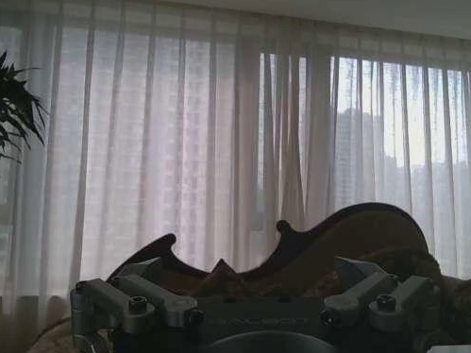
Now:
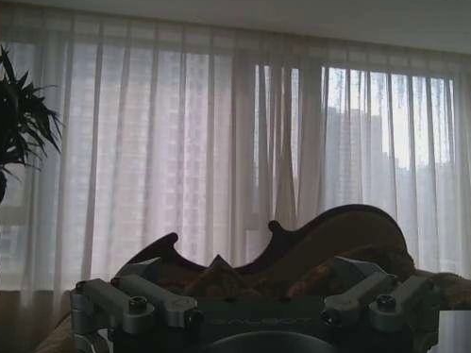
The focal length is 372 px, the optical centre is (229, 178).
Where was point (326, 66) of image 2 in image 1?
[336, 55]
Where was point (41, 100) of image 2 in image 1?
[22, 84]
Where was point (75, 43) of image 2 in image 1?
[64, 28]
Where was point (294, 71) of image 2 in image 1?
[302, 59]
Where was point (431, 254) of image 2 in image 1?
[449, 257]
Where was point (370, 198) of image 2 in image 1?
[383, 198]
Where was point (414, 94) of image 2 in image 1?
[430, 86]
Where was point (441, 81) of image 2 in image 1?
[458, 72]
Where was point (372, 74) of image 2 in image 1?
[385, 63]
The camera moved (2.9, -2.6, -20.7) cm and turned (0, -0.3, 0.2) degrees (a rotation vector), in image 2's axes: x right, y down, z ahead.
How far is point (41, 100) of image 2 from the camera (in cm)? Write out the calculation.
Same point in image 1: (22, 84)
Lens distortion: small
Corrected for the turn = (22, 84) rotated by (0, 0.3, -0.2) degrees = (24, 85)
Disparity in x = 24 - 41 = -17 px
Pixels from centre = 24 - 229 = -205 px
Depth = (focal length * move right - pixels from centre * move ahead) / disparity = (372 * 2.9 - (-205) * (-20.7)) / (-17) = (1078.8 - 4243.5) / (-17) = -3164.7 / (-17) = 186.2 cm
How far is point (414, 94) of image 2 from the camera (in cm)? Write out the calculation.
Same point in image 1: (430, 86)
Lens distortion: small
Corrected for the turn = (430, 86) rotated by (0, 0.3, -0.2) degrees = (432, 85)
Disparity in x = 432 - 414 = 18 px
Pixels from centre = 432 - 229 = 203 px
Depth = (focal length * move right - pixels from centre * move ahead) / disparity = (372 * 2.9 - 203 * (-20.7)) / 18 = (1078.8 - (-4202.1)) / 18 = 5280.9 / 18 = 293.4 cm
